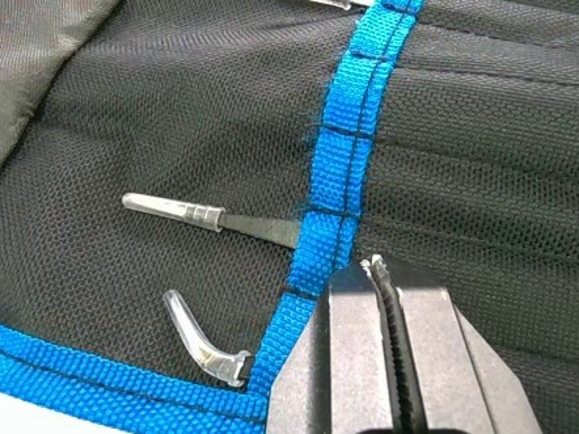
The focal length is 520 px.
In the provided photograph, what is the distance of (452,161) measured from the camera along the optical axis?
10.8cm

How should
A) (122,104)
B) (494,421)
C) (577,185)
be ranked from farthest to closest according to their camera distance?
1. (122,104)
2. (577,185)
3. (494,421)

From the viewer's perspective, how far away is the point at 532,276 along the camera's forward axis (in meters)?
0.10

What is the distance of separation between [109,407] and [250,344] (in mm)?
29

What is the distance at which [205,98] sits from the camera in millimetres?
127

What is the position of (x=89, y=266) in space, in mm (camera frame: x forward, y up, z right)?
(118, -11, -45)

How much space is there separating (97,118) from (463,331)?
108mm

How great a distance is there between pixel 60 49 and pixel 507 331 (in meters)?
0.13

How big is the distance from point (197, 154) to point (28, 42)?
0.211ft

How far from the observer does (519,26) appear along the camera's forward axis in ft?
0.43

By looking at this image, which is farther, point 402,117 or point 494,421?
point 402,117

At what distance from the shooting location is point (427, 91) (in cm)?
11.1

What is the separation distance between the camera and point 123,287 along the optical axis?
0.11 m

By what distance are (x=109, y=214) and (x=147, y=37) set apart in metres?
0.05

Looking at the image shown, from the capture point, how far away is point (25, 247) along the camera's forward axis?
4.80 inches

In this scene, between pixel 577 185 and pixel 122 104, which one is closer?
pixel 577 185

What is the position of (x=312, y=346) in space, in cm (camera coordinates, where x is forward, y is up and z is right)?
(6.9, -1.8, 0.3)

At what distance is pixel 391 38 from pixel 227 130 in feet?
0.15

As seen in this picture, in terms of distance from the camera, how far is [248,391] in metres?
0.10

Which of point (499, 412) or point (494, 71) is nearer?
point (499, 412)

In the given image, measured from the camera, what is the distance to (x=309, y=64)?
0.12 meters

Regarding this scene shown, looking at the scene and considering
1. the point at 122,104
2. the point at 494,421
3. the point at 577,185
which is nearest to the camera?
the point at 494,421

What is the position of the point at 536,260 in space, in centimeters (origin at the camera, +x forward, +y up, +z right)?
(10.2, -0.9, 5.1)
